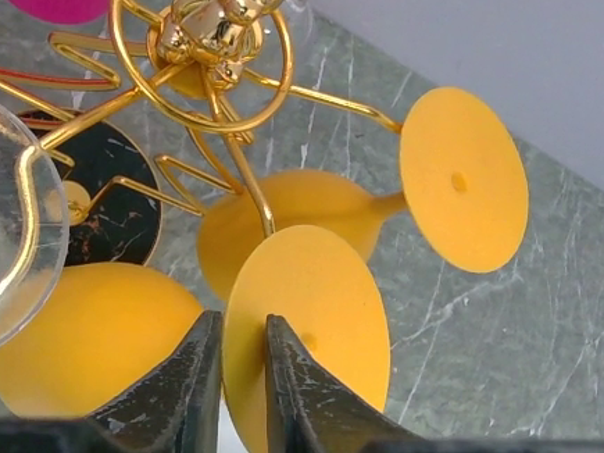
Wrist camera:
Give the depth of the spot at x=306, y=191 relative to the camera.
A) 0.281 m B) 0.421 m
A
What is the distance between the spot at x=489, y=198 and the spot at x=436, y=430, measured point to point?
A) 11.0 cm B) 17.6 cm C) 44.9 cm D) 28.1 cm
C
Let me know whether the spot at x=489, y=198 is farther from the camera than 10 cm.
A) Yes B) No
A
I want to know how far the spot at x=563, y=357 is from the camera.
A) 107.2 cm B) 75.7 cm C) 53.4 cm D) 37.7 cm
B
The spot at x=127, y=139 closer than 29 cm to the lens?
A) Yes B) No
B
